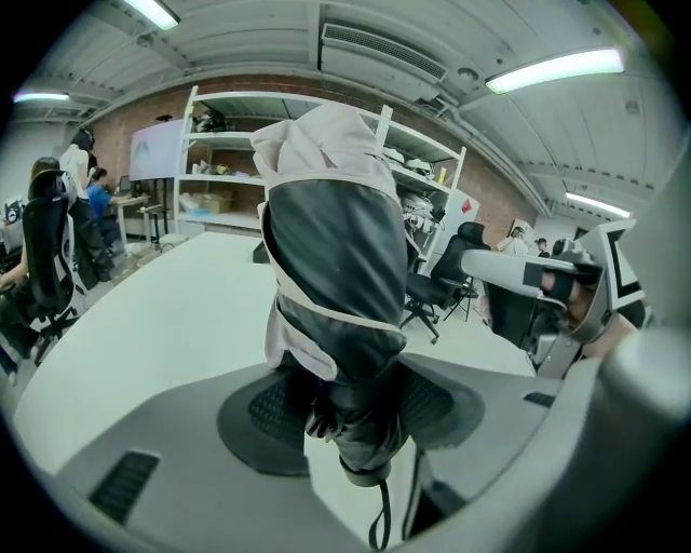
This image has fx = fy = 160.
Locate the umbrella with one point. Write None for anything that's not in the picture.
Answer: (x=336, y=250)
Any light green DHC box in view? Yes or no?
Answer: No
Say which is more distant from the camera: pixel (x=496, y=219) or pixel (x=235, y=176). Reply in plain English.
Answer: I'd go with pixel (x=496, y=219).
